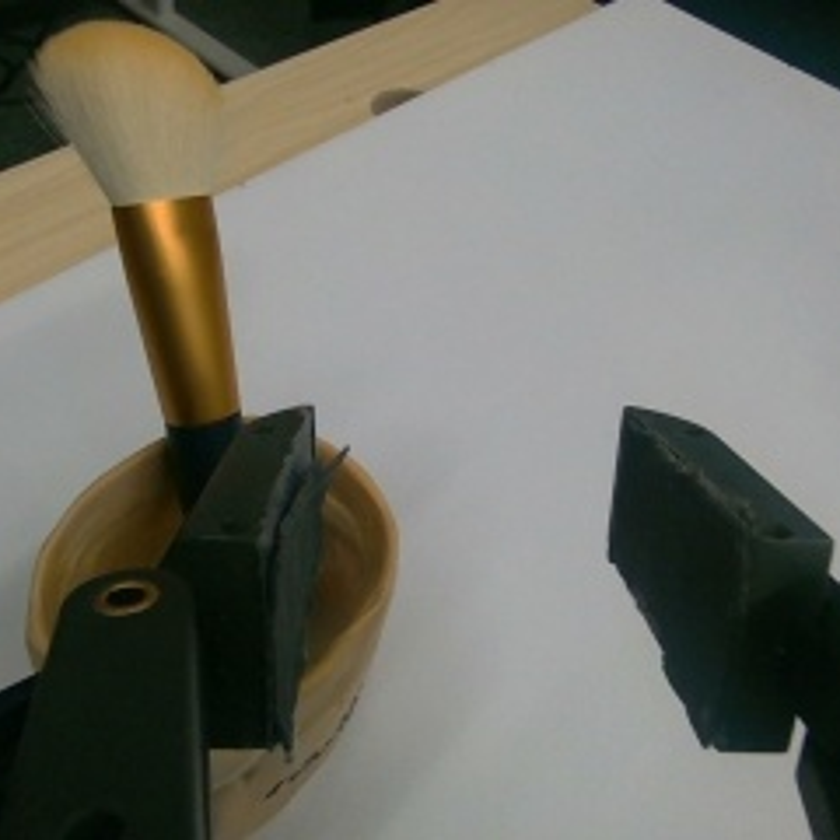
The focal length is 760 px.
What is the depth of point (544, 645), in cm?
24.3
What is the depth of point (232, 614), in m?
0.07
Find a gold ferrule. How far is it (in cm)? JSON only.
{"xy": [169, 229], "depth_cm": 14.0}
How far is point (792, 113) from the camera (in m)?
0.49
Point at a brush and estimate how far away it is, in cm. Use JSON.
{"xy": [131, 96], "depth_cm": 12.7}
